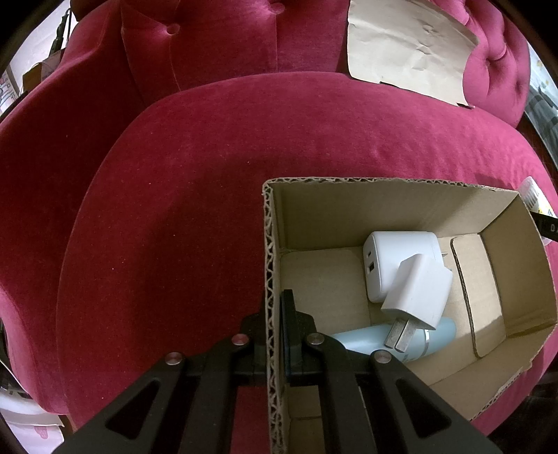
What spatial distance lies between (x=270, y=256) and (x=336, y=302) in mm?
74

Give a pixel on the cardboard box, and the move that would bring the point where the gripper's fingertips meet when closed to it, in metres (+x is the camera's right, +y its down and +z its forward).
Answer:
(269, 265), offset (-0.002, -0.026, -0.054)

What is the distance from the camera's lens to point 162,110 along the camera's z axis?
266 mm

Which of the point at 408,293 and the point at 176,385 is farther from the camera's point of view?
the point at 408,293

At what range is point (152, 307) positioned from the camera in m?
0.135

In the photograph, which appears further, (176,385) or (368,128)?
(368,128)

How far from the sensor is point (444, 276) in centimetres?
7.7

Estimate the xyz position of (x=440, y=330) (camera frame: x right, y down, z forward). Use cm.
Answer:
(9.9, 5.3, 9.1)

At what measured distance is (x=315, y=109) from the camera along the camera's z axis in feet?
0.733

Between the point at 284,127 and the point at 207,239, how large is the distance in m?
0.146

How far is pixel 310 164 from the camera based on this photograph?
0.182m

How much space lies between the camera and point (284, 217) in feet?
0.366

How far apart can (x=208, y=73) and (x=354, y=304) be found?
0.425 meters

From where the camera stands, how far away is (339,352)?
69 mm

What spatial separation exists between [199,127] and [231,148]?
70 mm

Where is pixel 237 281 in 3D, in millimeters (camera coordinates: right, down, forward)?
(-25, 27, 141)

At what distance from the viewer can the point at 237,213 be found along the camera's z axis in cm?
16.4
